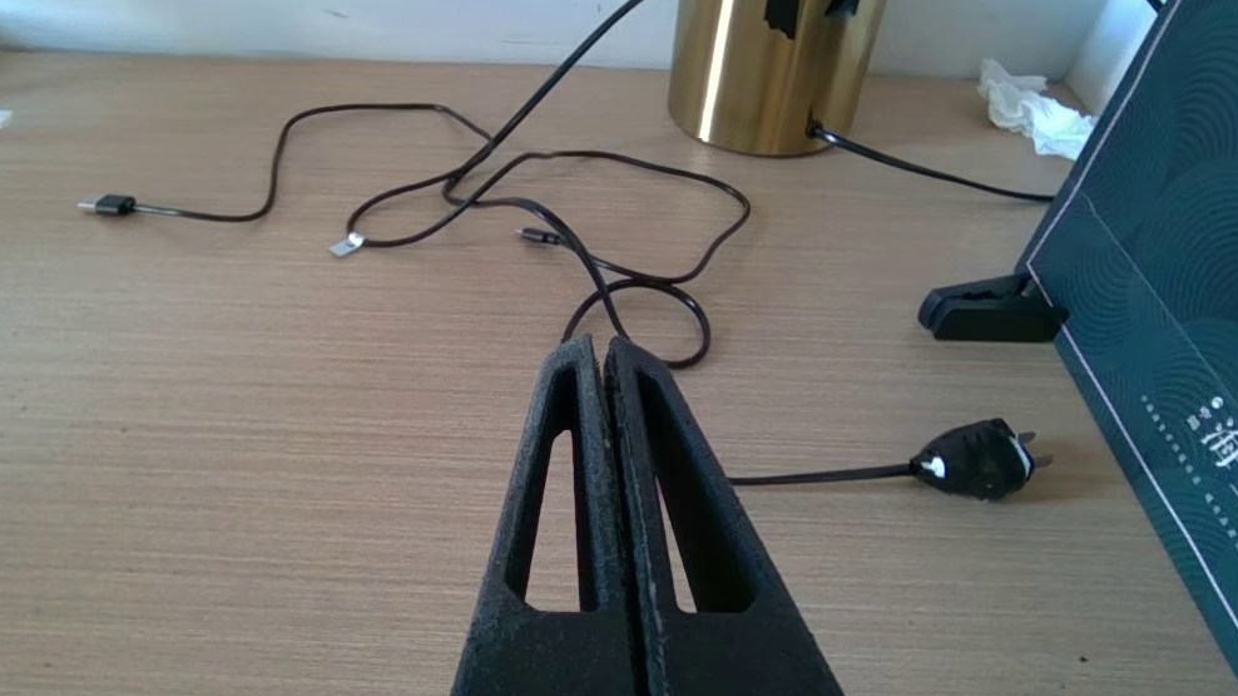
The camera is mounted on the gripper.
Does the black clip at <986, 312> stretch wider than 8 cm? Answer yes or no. no
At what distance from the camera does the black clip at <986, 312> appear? 40.8 cm
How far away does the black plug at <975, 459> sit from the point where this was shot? 34.5 cm
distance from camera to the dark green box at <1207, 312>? 31.9 cm
